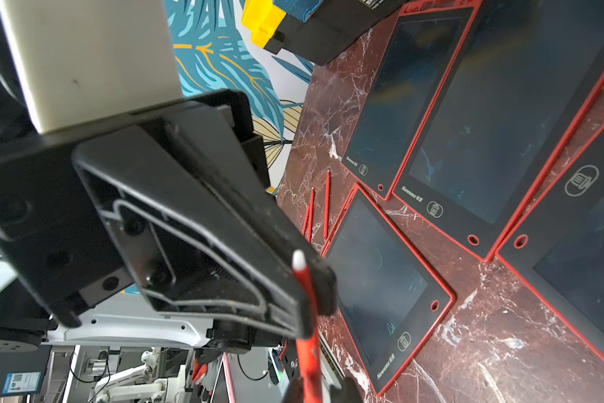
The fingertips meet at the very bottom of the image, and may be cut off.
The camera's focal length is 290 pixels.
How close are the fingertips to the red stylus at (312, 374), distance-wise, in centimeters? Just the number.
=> 0.8
